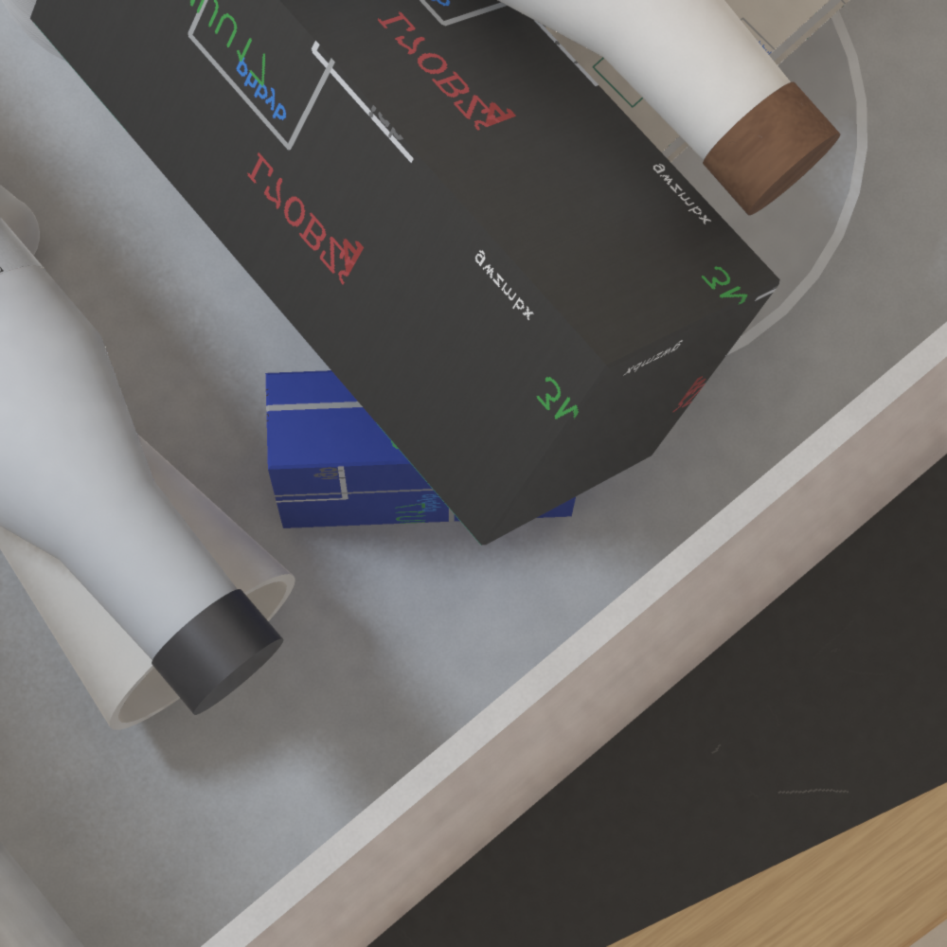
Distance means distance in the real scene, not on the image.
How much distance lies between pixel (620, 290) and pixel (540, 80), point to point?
~69 millimetres

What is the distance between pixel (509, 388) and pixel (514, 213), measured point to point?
~42 millimetres

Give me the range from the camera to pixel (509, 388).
~612 millimetres

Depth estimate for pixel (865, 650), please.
~747 millimetres

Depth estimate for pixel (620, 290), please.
~606 millimetres

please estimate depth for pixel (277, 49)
~627 millimetres

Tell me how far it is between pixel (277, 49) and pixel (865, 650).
~255 millimetres

